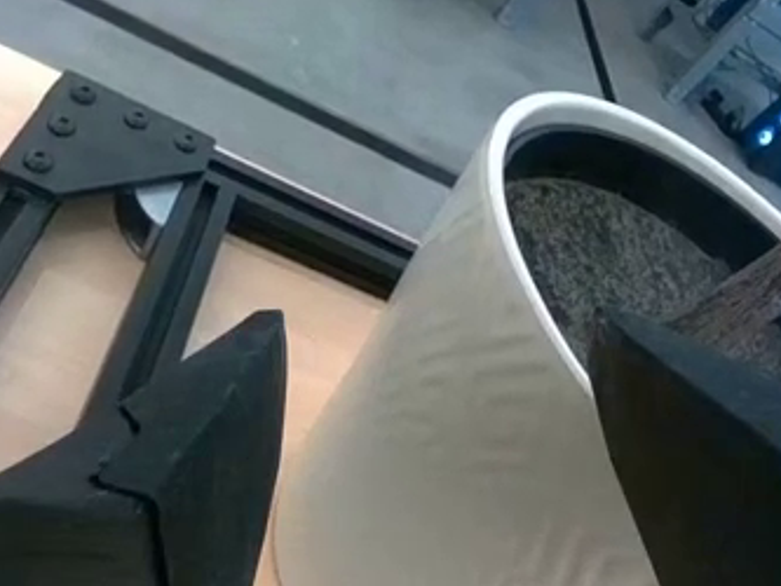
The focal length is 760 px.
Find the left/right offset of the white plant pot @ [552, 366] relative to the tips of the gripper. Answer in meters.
right 0.019 m
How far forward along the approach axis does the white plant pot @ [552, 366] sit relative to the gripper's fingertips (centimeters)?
0.8 cm
